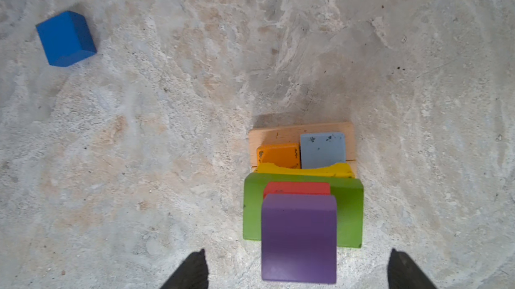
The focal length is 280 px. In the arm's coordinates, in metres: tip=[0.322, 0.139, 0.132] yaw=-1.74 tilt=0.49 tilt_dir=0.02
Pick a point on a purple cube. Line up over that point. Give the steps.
Purple cube: at (299, 238)
Going straight down, the gripper lands at: (299, 239)
Error right in the picture ≈ 0.001 m
Error up in the picture ≈ 0.001 m
Picture right, in the arm's axes = (cos(yaw), sin(yaw)) = (cos(-1.74), sin(-1.74)) = (-0.168, -0.986)
Picture up, in the arm's axes = (-sin(yaw), cos(yaw)) = (0.986, -0.168)
Move = error right × picture right + error up × picture up = 0.001 × (-0.168, -0.986) + 0.001 × (0.986, -0.168) = (0.001, -0.001) m
Goal = tip + move = (0.322, 0.139) + (0.001, -0.001) = (0.323, 0.138) m
Distance to move = √(0.001² + (-0.001)²) = 0.001 m
Already lined up (within 0.02 m)? 0.001 < 0.02, so yes
